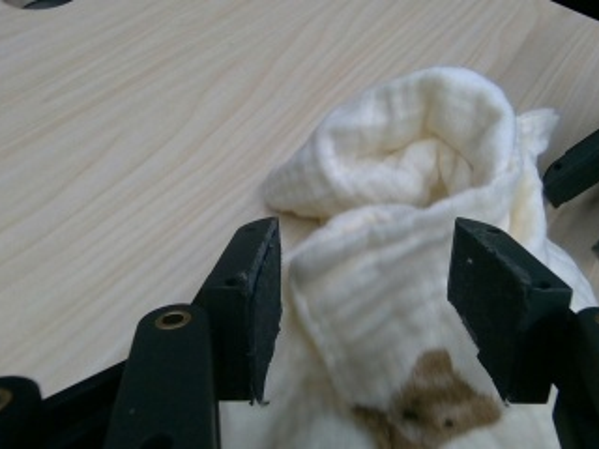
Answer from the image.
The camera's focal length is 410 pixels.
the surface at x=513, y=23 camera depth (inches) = 10.8
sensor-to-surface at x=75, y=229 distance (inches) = 7.0
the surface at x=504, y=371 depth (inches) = 2.9
